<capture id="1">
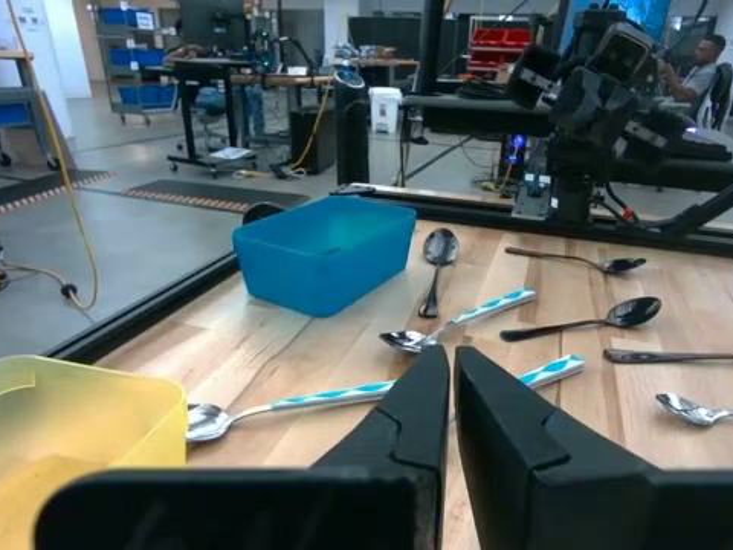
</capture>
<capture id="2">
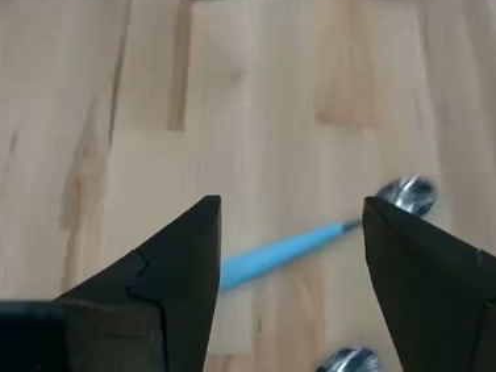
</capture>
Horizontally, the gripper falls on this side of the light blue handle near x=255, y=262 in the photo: right
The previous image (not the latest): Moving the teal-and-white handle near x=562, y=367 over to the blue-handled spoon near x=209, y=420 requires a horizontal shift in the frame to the left.
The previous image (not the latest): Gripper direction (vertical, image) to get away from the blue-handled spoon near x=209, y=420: up.
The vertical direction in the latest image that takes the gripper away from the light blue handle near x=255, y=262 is up.
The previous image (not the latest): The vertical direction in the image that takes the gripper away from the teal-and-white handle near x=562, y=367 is up.
